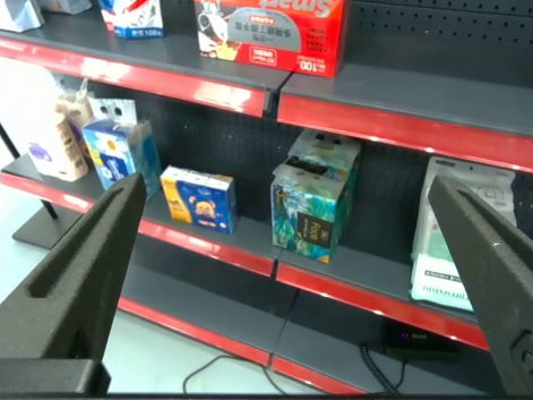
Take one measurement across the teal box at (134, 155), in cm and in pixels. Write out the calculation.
Physical size ≈ 15.0 cm
Edges: (95, 166), (156, 150)
Size in the image = √((156 − 95)² + (166 − 150)²) = 63 px
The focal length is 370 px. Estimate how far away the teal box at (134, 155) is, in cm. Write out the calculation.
Distance = focal length × physical size / size in the image = 370 × 15.0 / 63 = 88.1 cm
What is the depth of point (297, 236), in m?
0.772
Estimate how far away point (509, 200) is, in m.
0.740
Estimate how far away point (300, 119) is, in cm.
53.2
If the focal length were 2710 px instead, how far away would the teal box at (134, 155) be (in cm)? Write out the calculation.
Distance = focal length × physical size / size in the image = 2710 × 15.0 / 63 = 645.2 cm
